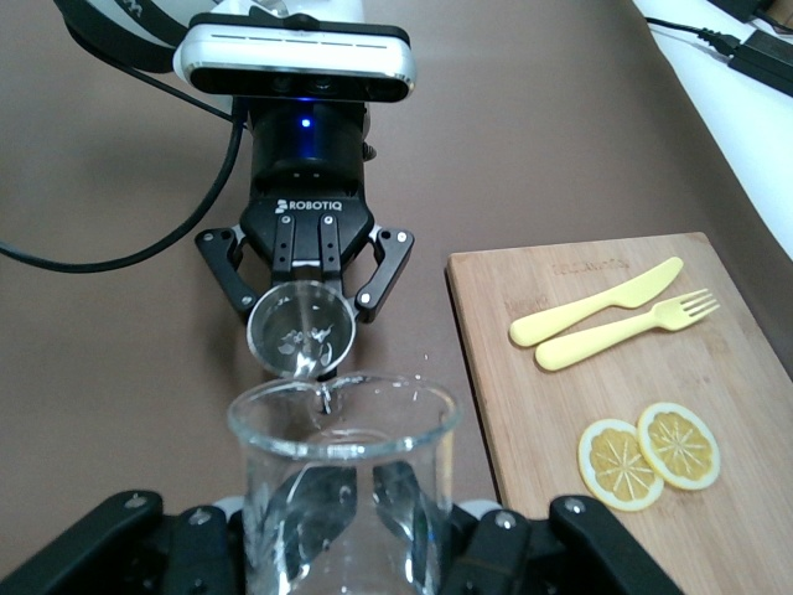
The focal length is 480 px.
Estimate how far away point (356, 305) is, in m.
0.250
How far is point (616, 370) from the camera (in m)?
0.357
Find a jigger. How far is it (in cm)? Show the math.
Pixel: (302, 329)
Opposite edges: (247, 329), (356, 329)
Apparent size = 356 - 247 = 109 px
Physical size: about 4.9 cm
Depth = focal length * physical size / apparent size = 480 * 4.9 / 109 = 21.6 cm
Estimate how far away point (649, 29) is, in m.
0.625
